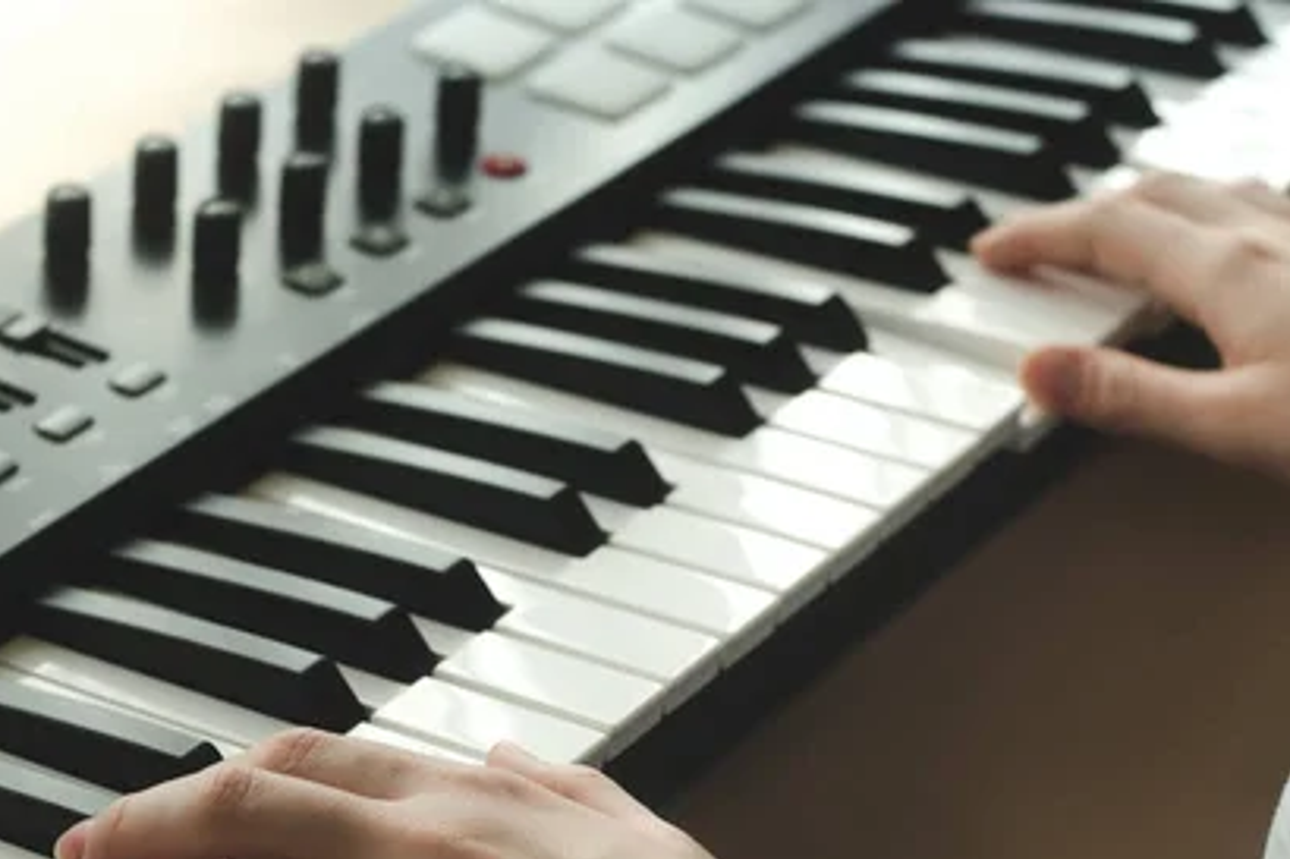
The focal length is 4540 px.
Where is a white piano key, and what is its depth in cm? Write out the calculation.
Pixel: (552, 567)
Opposite edges: (250, 486), (766, 618)
Size in pixels = √((766 − 250)² + (618 − 486)²) = 533 px
Real size ≈ 11.7 cm
Distance from the camera = focal length × real size / size in pixels = 4540 × 11.7 / 533 = 99.7 cm
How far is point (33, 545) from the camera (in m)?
0.96
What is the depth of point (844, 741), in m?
1.15
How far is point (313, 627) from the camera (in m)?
0.97
